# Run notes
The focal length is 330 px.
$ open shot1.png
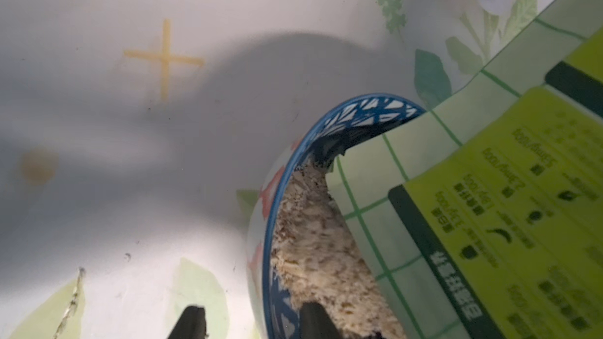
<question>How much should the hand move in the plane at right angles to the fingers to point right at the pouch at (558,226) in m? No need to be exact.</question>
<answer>right: 0.09 m, up: 0.02 m</answer>
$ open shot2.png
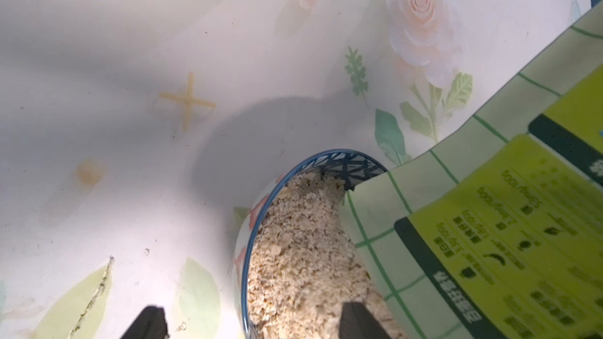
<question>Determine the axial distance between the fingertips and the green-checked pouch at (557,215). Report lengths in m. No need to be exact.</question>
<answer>0.04 m</answer>
